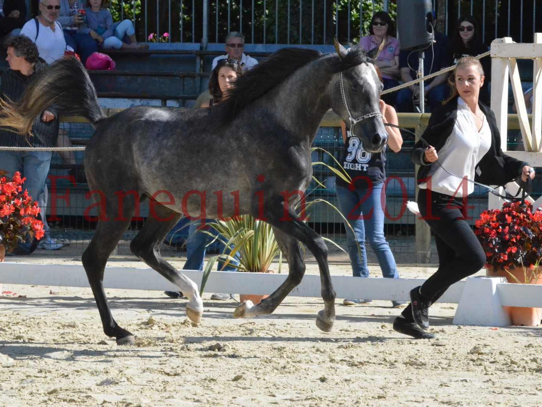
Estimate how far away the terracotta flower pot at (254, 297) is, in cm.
1313.3
